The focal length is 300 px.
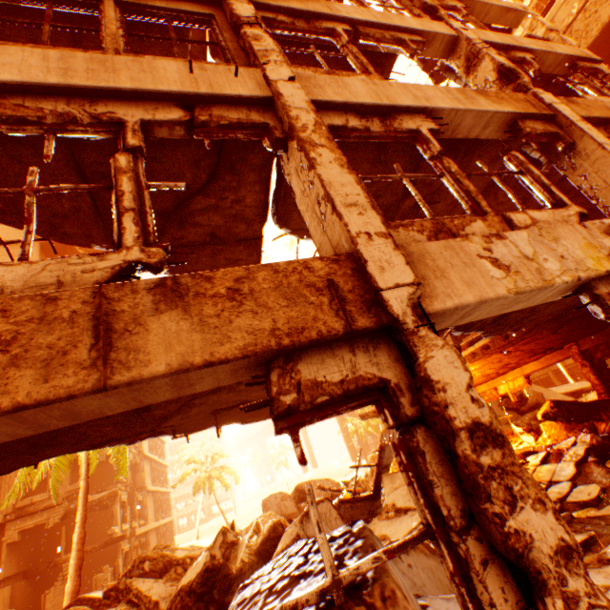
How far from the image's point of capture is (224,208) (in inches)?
196

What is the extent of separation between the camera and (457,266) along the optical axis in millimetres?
2660

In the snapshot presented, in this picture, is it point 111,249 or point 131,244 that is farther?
point 111,249

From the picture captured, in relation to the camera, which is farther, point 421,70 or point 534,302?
point 421,70

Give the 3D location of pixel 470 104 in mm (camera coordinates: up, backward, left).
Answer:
(3073, -4672, -2533)

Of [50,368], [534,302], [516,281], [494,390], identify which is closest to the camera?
[50,368]

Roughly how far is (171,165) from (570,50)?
10.9 meters

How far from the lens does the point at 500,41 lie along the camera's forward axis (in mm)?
7086

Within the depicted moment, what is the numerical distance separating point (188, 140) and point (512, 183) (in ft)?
25.4

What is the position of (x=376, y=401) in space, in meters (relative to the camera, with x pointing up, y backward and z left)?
(-0.65, -2.04, -0.48)

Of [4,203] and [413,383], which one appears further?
[4,203]

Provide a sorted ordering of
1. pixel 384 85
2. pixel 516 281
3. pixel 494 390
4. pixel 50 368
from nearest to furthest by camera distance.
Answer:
pixel 50 368
pixel 516 281
pixel 384 85
pixel 494 390

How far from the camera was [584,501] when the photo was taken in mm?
5188

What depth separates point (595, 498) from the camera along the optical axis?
5102 millimetres

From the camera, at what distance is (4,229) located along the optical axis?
89.6 ft

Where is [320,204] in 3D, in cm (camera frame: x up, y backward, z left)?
(94, -285, -15)

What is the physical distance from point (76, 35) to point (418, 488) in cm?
750

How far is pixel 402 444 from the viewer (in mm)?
1918

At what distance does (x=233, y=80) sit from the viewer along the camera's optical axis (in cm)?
353

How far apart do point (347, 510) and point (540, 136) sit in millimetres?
8252

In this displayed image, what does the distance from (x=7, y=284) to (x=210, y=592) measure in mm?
5353

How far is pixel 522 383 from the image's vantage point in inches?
468

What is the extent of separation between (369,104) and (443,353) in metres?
3.50
